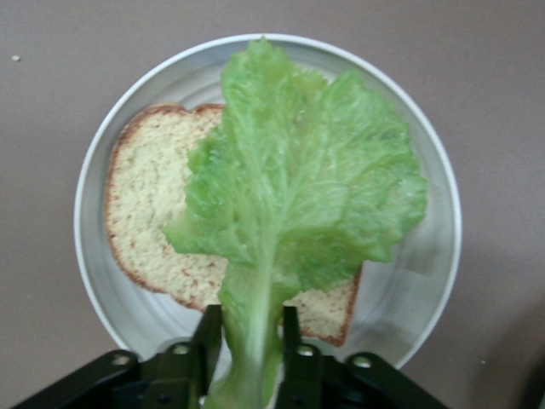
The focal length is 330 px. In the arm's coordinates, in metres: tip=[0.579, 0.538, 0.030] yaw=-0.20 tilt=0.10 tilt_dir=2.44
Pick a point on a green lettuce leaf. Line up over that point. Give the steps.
Green lettuce leaf: pixel (305, 187)
Where the gripper would land: (252, 325)
Offset right in the image ≈ 0.026 m
Offset up in the image ≈ 0.069 m
Image right, in the arm's axes = (cos(yaw), sin(yaw)) = (cos(-0.20), sin(-0.20)) = (0.980, -0.199)
Image up, in the arm's axes = (-sin(yaw), cos(yaw)) = (0.199, 0.980)
Move = offset right × image right + offset up × image up = 0.026 × (0.980, -0.199) + 0.069 × (0.199, 0.980) = (0.039, 0.062) m
Target = tip + move = (0.579, 0.538) + (0.039, 0.062) = (0.618, 0.600) m
Length of the move = √(0.039² + 0.062²) = 0.073 m
Lined up before moving (within 0.02 m)? 0.073 ≥ 0.02, so no
